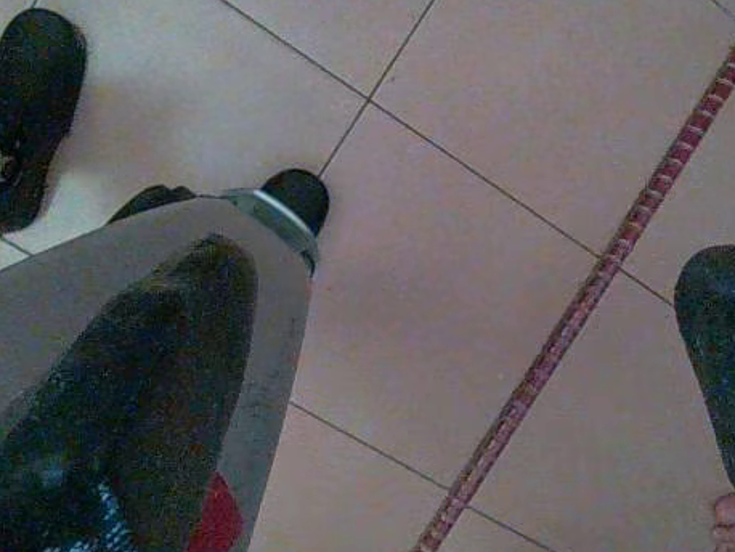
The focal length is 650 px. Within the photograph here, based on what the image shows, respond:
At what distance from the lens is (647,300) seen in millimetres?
698

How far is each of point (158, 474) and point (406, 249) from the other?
591 mm

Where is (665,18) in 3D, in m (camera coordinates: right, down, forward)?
(0.304, -0.263, 0.626)

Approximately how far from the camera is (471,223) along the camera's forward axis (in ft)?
2.150

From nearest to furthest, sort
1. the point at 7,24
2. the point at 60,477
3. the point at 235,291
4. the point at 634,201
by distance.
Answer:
the point at 60,477
the point at 235,291
the point at 7,24
the point at 634,201

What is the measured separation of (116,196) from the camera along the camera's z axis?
0.624 m

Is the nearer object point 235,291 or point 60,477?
point 60,477

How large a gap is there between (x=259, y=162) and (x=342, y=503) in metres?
0.370

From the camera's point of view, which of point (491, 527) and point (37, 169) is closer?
point (37, 169)

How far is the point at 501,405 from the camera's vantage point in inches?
27.75

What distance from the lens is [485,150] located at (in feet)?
2.095

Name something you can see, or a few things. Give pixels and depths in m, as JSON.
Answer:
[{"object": "red tile strip", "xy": [600, 273], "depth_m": 0.633}]

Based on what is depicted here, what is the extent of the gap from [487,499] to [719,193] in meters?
0.423

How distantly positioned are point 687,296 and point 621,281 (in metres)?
0.642

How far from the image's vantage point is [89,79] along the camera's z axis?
23.52 inches

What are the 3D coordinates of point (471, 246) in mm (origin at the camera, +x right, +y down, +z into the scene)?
(106, -31, 661)

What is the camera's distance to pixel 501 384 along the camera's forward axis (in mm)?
698

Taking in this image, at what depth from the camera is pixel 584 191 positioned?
65.8cm
